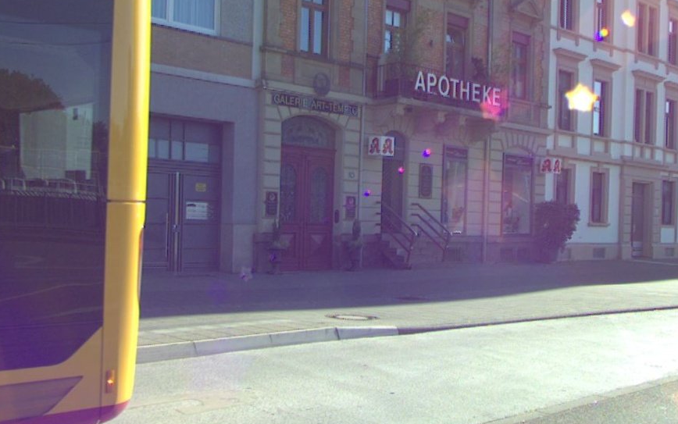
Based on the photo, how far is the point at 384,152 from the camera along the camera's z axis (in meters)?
22.4

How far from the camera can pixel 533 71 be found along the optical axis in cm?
2724

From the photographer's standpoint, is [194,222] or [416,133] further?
[416,133]

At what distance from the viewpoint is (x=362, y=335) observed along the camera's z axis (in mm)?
9333

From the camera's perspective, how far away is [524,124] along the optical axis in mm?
26592

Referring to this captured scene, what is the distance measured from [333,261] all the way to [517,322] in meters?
10.3

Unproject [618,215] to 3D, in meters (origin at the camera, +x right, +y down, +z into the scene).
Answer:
(11.12, 0.17, 31.72)

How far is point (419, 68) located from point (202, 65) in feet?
21.0

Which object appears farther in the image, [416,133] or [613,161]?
[613,161]

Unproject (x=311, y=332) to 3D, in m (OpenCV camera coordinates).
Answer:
(-0.32, 1.34, 8.94)

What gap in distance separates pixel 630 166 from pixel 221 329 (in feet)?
88.6

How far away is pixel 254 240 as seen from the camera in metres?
19.1

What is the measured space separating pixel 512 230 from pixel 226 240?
37.4 ft

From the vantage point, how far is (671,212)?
35.7 metres

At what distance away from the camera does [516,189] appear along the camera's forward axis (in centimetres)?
2780

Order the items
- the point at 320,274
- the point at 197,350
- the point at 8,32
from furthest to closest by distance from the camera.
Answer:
the point at 320,274 → the point at 197,350 → the point at 8,32

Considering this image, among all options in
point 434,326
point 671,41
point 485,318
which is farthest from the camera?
point 671,41

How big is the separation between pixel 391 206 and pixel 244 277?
7446 millimetres

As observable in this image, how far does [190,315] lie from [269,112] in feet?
32.9

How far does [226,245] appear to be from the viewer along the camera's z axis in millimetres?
18912

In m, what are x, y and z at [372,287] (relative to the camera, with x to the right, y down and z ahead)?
(0.66, 1.49, 15.84)

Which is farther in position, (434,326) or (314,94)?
(314,94)

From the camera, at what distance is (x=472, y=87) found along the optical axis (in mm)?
23185
